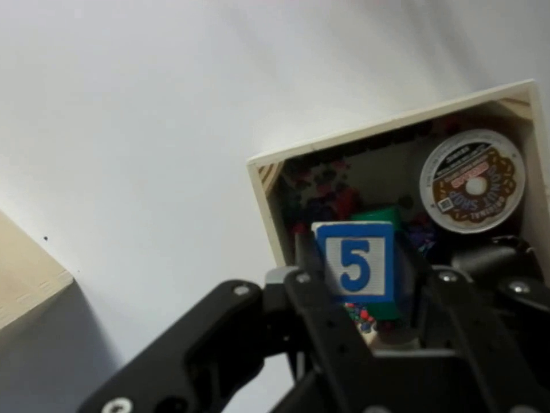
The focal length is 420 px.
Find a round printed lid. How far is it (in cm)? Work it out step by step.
Position in the image: (473, 171)
Endpoints: (422, 198), (523, 165)
Span in pixels = √((523 - 422)² + (198 - 165)²) = 106 px
Actual span ≈ 4.8 cm
Depth = focal length · actual span / span in pixels = 420 · 4.8 / 106 = 19.0 cm
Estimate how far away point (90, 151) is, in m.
0.26
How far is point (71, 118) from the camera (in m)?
0.25
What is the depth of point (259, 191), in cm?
18.9
